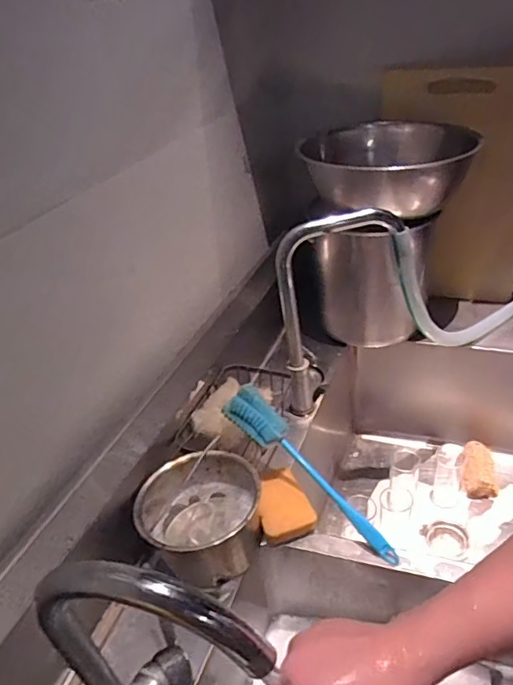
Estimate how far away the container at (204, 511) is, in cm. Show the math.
Opposite edges: (199, 451), (199, 587)
Real size across the line of sight ≈ 17.6 cm
Size in pixels = 587 − 451 = 136 px
Focal length ≈ 520 px
Depth = focal length × real size / size in pixels = 520 × 17.6 / 136 = 67.3 cm
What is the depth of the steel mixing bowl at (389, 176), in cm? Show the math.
Opposite edges: (296, 148), (474, 157)
Real size across the line of sight ≈ 32.9 cm
Size in pixels = √((474 − 296)² + (157 − 148)²) = 178 px
Depth = focal length × real size / size in pixels = 520 × 32.9 / 178 = 96.1 cm
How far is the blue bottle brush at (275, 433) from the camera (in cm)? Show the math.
Opposite edges: (232, 397), (399, 564)
Real size across the line of sight ≈ 31.9 cm
Size in pixels = √((399 − 232)² + (564 − 397)²) = 236 px
Depth = focal length × real size / size in pixels = 520 × 31.9 / 236 = 70.3 cm
